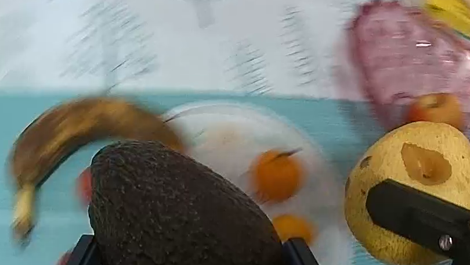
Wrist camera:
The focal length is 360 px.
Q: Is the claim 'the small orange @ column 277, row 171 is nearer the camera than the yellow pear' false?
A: Yes.
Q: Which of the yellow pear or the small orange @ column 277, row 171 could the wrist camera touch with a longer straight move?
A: The small orange.
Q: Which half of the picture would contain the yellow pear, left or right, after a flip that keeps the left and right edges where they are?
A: Right.
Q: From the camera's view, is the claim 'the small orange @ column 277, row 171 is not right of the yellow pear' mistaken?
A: No.
